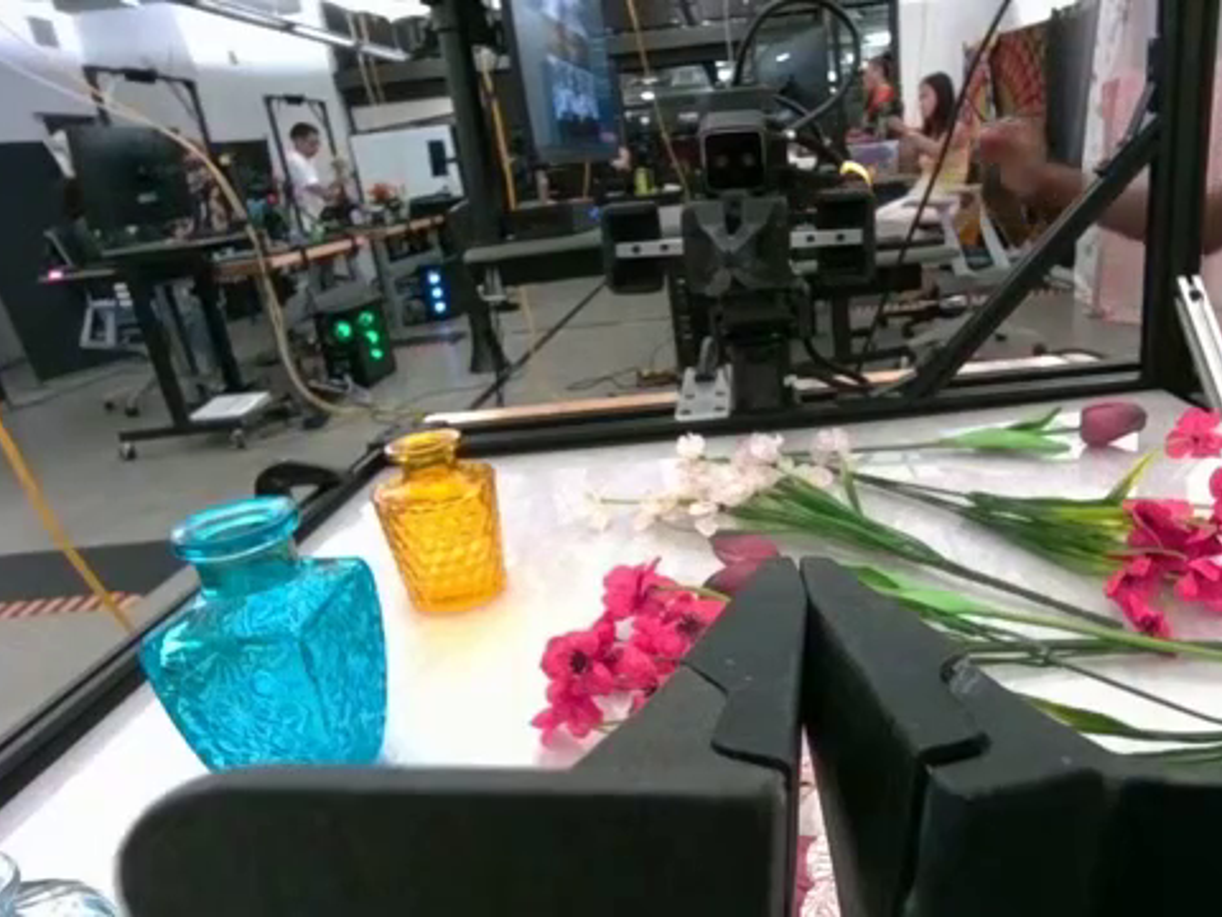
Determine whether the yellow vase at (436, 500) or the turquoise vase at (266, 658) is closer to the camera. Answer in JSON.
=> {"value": "turquoise vase"}
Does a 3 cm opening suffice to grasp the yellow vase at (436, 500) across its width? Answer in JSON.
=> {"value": false}
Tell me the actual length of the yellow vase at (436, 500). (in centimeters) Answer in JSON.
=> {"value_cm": 11.3}
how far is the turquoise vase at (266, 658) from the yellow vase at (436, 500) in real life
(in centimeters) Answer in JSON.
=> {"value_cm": 18.6}
